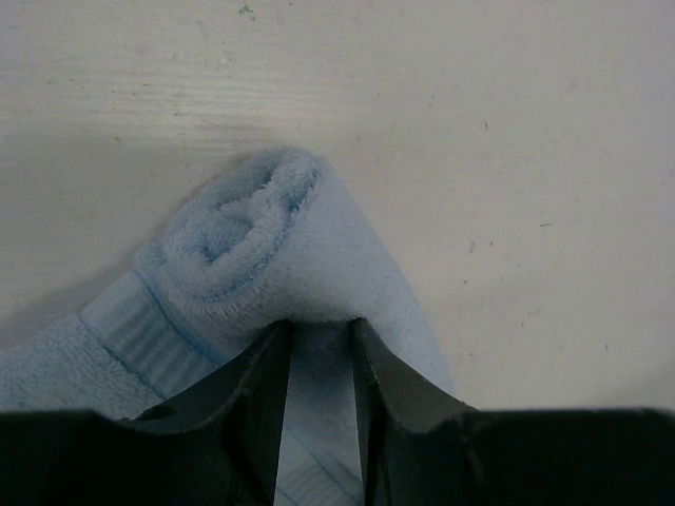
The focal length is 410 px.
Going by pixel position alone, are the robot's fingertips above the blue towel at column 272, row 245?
No.

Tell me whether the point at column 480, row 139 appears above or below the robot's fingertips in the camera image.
In the camera image, the point at column 480, row 139 is above the robot's fingertips.

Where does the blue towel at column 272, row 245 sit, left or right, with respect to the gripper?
Pretty sure it's left.

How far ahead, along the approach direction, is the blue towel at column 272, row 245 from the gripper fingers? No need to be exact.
1 centimeter along the approach axis.

